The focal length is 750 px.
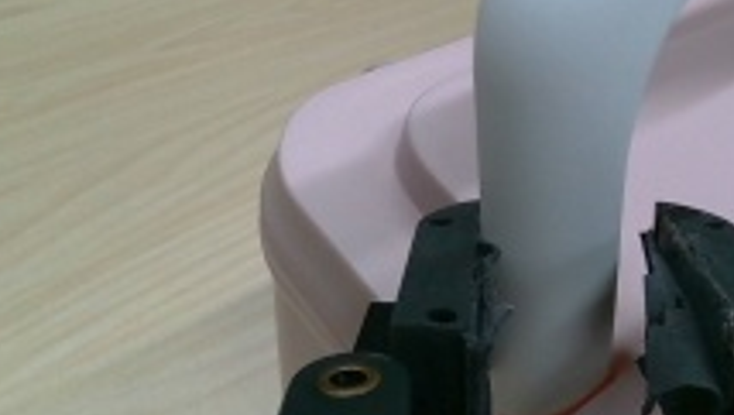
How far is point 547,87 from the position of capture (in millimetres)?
78

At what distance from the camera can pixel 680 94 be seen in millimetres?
162

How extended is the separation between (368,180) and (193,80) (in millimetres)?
260

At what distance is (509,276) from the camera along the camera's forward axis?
8.9 centimetres

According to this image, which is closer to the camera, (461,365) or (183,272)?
(461,365)

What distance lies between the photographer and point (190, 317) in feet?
0.941

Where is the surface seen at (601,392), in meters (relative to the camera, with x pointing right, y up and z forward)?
(0.030, -0.024, 0.091)

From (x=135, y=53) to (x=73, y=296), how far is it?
5.58 inches

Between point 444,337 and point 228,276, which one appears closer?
point 444,337

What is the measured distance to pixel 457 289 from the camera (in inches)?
3.18

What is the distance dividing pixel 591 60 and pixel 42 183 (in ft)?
0.958

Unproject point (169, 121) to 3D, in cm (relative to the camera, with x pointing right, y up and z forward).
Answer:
(-8.5, 3.8, 35.4)

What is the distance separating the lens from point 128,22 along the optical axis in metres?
0.398

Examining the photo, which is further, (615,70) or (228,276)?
(228,276)

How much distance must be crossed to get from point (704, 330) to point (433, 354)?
0.030 metres

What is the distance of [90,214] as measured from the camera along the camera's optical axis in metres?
0.317

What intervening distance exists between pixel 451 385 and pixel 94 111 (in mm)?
312

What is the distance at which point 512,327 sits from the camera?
90 millimetres

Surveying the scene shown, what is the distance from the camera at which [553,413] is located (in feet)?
0.292

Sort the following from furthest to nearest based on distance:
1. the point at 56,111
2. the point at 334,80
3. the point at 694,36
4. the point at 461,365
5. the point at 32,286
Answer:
the point at 334,80
the point at 56,111
the point at 32,286
the point at 694,36
the point at 461,365

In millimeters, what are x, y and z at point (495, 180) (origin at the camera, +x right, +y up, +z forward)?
(15, 3, 85)

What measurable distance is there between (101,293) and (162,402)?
0.052 meters

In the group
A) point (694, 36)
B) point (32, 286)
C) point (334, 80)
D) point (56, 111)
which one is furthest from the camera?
point (334, 80)
